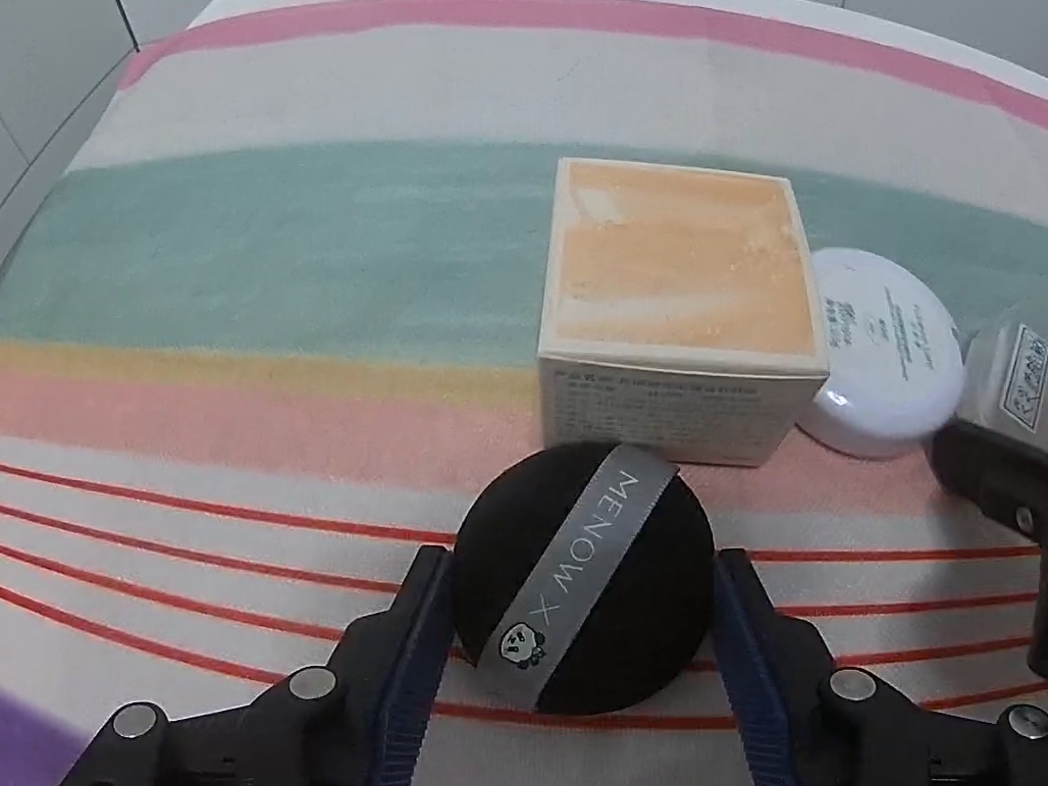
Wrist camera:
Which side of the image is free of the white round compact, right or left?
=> Left.
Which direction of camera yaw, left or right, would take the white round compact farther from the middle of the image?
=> Left.
